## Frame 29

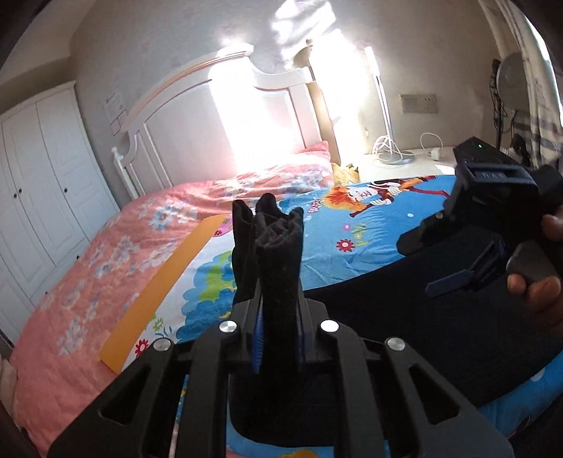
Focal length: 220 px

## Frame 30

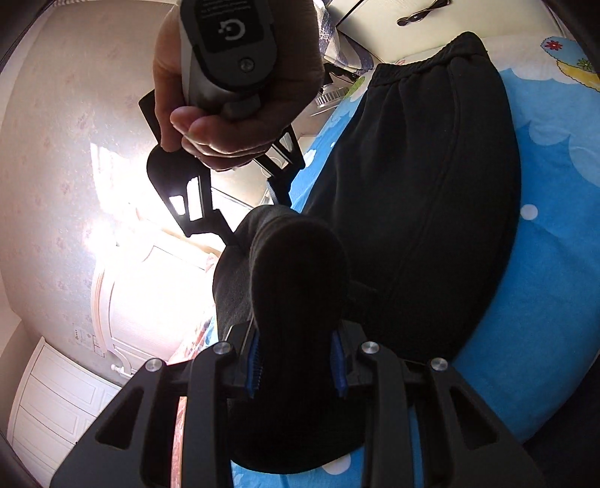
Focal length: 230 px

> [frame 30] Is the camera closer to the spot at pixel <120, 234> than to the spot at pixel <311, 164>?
No.
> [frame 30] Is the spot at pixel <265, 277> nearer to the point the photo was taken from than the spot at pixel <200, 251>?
Yes.
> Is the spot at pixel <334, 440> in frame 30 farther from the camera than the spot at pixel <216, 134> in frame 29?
No.
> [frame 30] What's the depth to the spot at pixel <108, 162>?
707 mm.
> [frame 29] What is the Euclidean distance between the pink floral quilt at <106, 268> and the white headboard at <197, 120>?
819 mm.
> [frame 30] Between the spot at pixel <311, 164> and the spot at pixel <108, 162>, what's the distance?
933 mm.
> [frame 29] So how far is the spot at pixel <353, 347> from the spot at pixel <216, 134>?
1096 mm.
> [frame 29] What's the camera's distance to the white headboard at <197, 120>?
938 mm.
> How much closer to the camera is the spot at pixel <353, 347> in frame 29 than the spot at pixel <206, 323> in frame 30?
654 mm.
